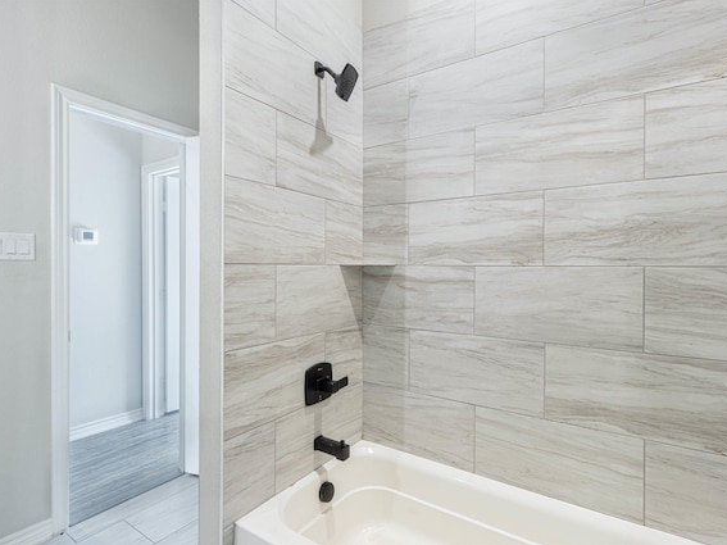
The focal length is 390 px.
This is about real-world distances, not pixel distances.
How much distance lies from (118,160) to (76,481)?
2.32 metres

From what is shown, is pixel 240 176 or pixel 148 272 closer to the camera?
pixel 240 176

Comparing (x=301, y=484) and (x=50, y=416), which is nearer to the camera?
(x=301, y=484)

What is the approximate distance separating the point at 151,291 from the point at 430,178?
2.73 m

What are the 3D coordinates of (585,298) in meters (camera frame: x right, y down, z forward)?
(0.71, 0.08, 1.23)

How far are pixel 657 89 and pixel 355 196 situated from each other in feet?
3.52

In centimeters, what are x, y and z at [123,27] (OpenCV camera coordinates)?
(-130, -133, 217)

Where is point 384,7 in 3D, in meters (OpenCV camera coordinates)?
(0.09, -1.13, 1.66)

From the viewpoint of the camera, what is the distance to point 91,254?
3087 millimetres

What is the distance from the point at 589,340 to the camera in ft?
4.01

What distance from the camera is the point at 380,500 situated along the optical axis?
156cm

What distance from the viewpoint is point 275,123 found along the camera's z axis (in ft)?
4.29

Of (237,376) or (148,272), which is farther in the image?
(148,272)

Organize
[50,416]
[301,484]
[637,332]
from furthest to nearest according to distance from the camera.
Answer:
1. [50,416]
2. [301,484]
3. [637,332]

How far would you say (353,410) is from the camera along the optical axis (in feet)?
5.50

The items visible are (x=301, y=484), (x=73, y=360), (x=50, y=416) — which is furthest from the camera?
(x=73, y=360)

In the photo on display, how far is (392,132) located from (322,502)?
146 centimetres

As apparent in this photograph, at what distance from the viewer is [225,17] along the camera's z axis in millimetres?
1153

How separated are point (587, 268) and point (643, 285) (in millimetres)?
153

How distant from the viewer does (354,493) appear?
154 centimetres

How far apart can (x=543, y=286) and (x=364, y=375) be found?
0.83 m

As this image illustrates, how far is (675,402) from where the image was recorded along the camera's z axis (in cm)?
110

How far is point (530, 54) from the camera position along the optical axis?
1332 mm
